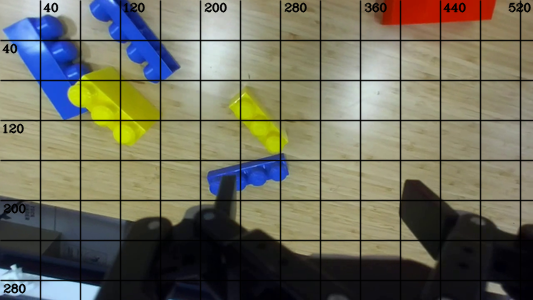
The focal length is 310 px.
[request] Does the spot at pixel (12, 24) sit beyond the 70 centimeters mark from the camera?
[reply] no
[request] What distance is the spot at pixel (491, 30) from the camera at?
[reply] 41.7 centimeters
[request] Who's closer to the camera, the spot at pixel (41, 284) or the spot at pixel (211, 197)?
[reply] the spot at pixel (211, 197)
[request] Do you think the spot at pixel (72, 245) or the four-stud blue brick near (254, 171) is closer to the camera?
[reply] the four-stud blue brick near (254, 171)
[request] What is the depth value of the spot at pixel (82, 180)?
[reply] 48.9 centimeters
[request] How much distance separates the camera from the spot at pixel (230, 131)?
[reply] 46.2 centimeters
